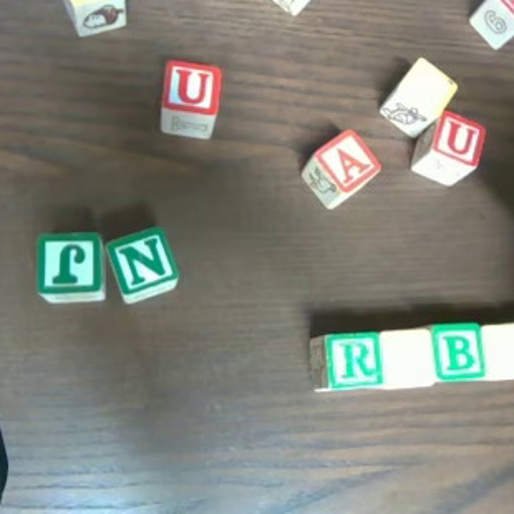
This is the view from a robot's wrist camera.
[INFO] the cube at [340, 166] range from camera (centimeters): 29.9
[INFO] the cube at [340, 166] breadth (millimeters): 40
